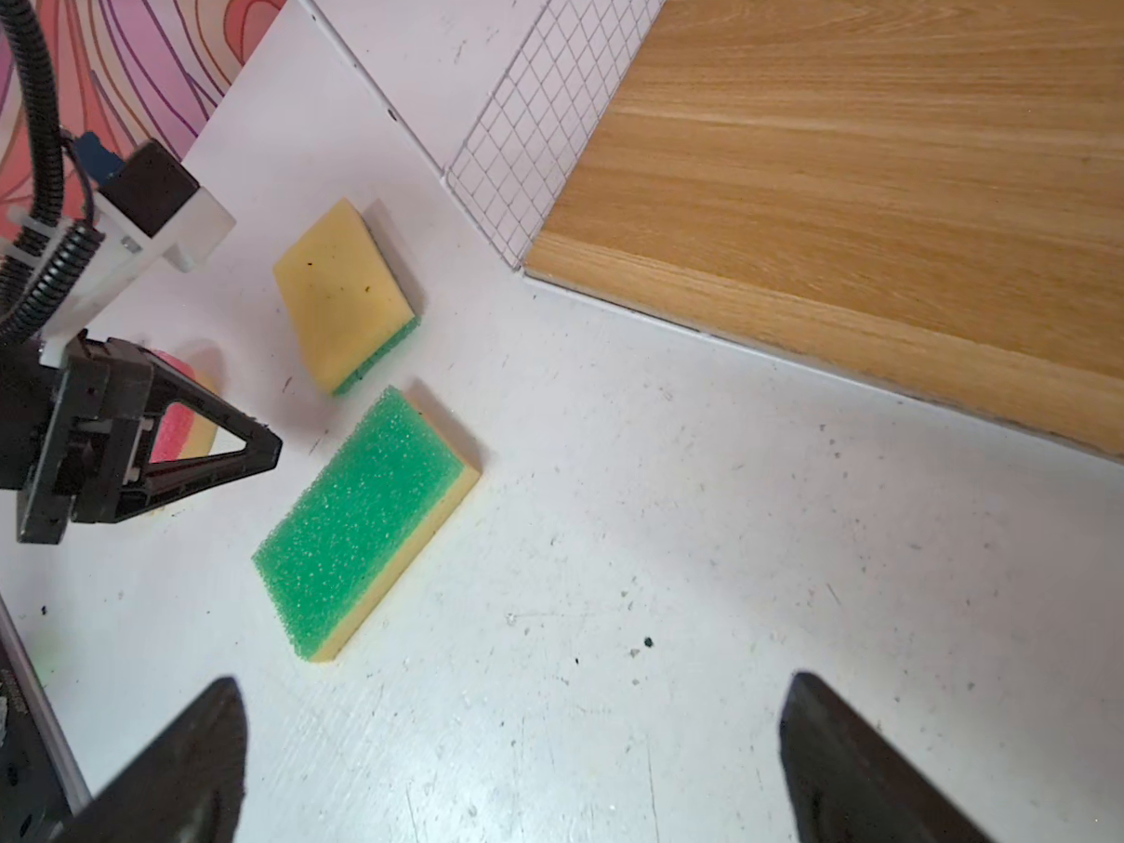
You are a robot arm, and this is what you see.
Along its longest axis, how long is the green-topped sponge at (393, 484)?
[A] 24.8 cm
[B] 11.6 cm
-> B
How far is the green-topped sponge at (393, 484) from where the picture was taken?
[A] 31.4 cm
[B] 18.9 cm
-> A
